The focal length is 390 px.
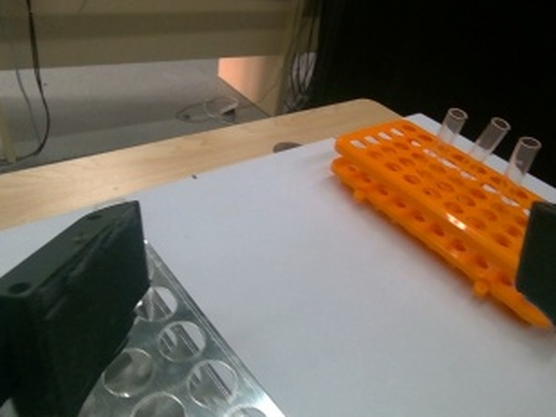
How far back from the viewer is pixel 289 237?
0.340m

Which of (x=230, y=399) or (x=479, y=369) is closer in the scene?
(x=230, y=399)

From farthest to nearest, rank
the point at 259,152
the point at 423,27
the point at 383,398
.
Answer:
the point at 423,27
the point at 259,152
the point at 383,398

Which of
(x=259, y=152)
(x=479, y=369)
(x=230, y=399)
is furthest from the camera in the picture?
(x=259, y=152)

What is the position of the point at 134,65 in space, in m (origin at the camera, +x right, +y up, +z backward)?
(-0.806, 0.803, -2.228)

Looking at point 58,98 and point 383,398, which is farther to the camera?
point 58,98

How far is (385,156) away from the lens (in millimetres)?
380

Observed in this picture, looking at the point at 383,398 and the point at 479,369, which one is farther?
the point at 479,369

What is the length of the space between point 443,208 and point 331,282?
11.5 centimetres

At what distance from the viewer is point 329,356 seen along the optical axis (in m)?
0.257

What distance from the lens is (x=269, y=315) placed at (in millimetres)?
275

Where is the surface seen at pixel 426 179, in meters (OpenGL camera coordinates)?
(0.138, 0.027, -0.357)

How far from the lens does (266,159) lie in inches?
16.97

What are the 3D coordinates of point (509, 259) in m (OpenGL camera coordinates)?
(0.176, -0.038, -0.290)

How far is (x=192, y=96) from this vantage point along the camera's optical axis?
204.1 centimetres

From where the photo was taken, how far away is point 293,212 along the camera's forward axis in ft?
1.210

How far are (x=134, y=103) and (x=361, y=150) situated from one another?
174.2 centimetres

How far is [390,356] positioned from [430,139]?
258 mm

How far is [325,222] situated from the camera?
0.364m

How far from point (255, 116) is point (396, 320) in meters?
1.761

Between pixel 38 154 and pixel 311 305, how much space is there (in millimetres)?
1509

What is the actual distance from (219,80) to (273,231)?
2091mm

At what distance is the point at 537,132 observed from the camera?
1015mm
